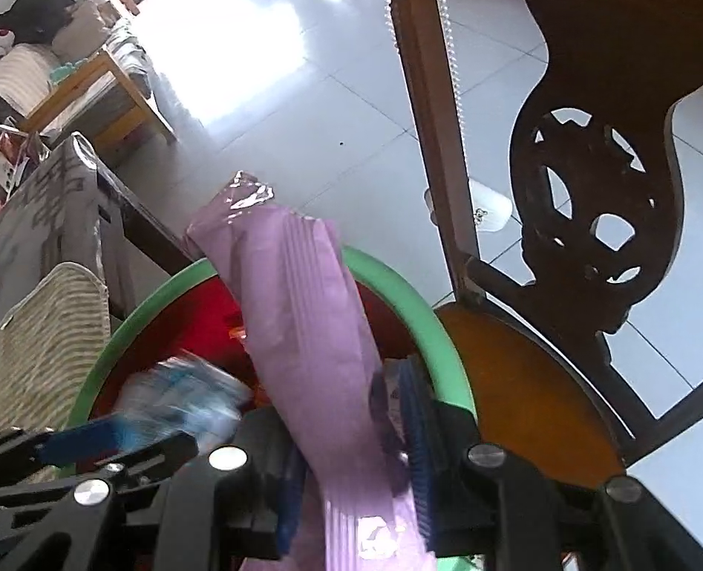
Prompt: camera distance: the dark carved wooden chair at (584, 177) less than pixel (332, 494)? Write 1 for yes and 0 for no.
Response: 0

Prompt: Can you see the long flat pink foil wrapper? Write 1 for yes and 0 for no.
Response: 1

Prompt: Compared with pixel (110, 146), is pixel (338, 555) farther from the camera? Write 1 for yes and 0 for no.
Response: 0

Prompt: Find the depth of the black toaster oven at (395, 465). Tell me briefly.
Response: I'd need a view that shows the black toaster oven, and this one doesn't.

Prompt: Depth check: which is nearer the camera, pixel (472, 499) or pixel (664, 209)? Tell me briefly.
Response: Comparing pixel (472, 499) and pixel (664, 209), the smaller distance from the camera belongs to pixel (472, 499).

